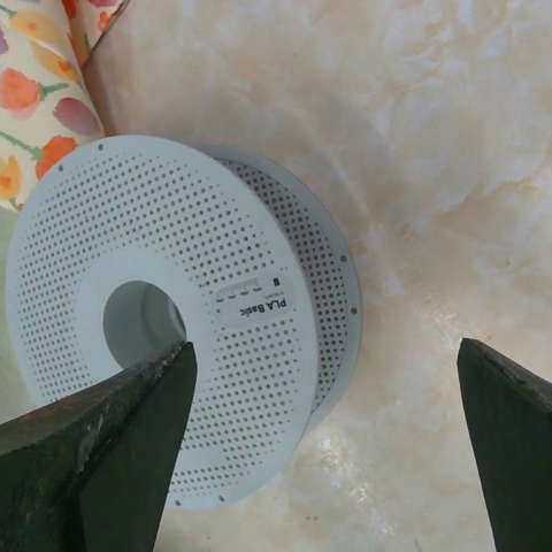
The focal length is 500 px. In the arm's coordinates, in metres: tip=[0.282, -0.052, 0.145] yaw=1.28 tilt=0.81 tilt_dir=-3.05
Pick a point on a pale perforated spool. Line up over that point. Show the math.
Pale perforated spool: pixel (140, 213)
Going straight down, the gripper lands at: (418, 288)
Error right in the image ≈ -0.125 m
Error up in the image ≈ 0.040 m
Image right, in the arm's axes = (cos(yaw), sin(yaw)) = (cos(1.28), sin(1.28)) = (0.287, 0.958)
Image up, in the arm's axes = (-sin(yaw), cos(yaw)) = (-0.958, 0.287)
Move = error right × image right + error up × image up = -0.125 × (0.287, 0.958) + 0.040 × (-0.958, 0.287) = (-0.074, -0.108) m
Target = tip + move = (0.282, -0.052) + (-0.074, -0.108) = (0.208, -0.160) m
Distance to move = √((-0.074)² + (-0.108)²) = 0.131 m
Lined up before moving (within 0.02 m)? 0.131 ≥ 0.02, so no
